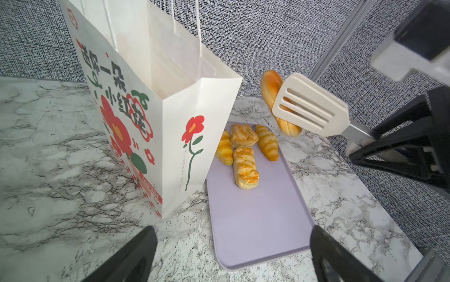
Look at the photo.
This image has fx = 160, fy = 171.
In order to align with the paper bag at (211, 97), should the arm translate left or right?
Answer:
Left.
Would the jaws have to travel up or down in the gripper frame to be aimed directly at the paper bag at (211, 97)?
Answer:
Up.
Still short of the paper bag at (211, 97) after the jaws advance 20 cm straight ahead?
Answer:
No.
